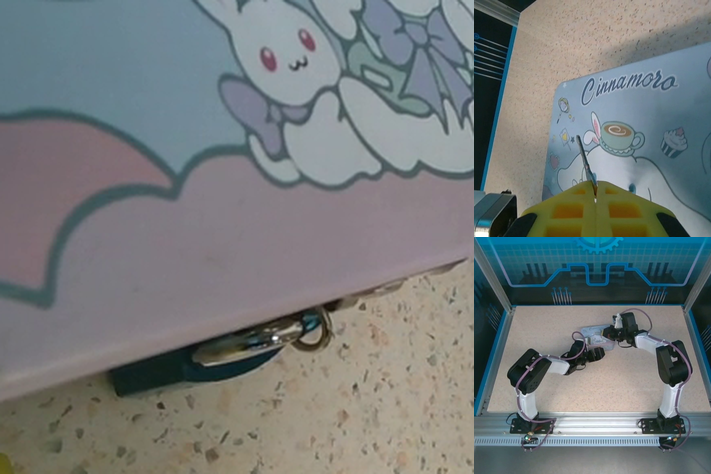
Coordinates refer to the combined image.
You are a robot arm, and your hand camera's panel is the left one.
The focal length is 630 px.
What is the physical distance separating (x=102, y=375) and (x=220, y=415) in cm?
2.8

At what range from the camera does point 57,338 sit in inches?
1.50

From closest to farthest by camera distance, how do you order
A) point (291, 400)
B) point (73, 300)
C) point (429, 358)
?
point (73, 300) < point (291, 400) < point (429, 358)

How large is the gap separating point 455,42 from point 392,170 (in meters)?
0.026

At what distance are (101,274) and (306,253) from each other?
0.063 feet

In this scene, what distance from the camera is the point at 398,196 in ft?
0.212

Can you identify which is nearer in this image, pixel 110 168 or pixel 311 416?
pixel 110 168

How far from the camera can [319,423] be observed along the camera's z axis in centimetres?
15.0

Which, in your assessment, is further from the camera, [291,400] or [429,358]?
[429,358]

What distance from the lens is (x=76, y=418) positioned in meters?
0.115

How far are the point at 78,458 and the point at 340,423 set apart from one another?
0.068 metres

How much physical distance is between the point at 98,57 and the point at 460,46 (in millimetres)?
54

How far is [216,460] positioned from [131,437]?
0.020m

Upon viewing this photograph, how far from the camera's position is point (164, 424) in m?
0.125

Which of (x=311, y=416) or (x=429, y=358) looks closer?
(x=311, y=416)

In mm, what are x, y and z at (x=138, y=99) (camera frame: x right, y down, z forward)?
(-7, -10, 45)

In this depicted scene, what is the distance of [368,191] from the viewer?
0.061m

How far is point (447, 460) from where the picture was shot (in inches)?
6.92

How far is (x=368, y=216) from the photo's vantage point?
0.061 metres

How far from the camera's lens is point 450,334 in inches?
7.57

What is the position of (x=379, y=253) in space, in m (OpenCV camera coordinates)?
(0.014, 0.002, 0.061)

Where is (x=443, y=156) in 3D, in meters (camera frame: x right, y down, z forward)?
(0.024, -0.009, 0.072)

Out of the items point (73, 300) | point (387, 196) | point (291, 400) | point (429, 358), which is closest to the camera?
point (73, 300)
